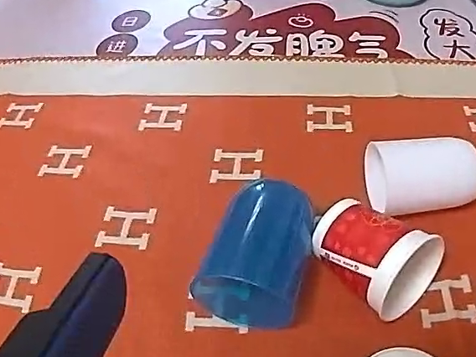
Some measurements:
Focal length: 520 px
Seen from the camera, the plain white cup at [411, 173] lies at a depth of 42.3 centimetres.
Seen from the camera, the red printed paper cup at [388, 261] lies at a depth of 33.9 centimetres.
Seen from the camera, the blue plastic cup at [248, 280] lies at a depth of 32.7 centimetres.
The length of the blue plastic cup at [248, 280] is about 11.7 centimetres.
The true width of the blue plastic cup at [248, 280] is 7.0 centimetres.
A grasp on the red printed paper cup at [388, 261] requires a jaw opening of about 6.2 centimetres.
